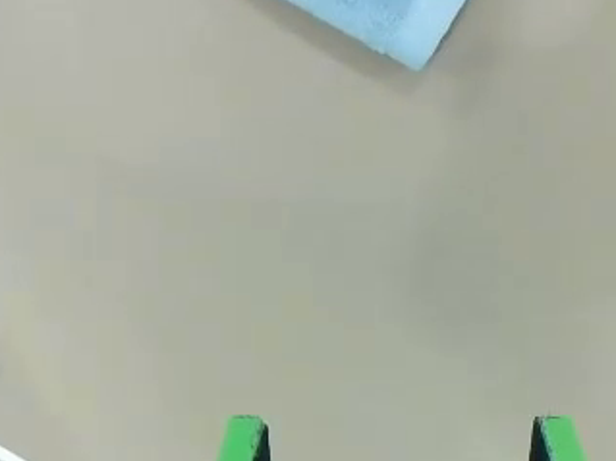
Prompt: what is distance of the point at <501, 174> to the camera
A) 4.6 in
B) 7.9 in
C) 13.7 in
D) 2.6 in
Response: C

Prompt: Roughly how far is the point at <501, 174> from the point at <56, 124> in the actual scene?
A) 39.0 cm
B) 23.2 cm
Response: B

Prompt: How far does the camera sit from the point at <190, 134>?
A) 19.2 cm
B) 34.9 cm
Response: B

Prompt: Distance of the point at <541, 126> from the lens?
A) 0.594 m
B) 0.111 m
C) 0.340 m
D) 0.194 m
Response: C

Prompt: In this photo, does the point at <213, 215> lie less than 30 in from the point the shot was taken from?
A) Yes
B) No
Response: A

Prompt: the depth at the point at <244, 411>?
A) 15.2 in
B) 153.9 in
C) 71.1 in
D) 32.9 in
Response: A

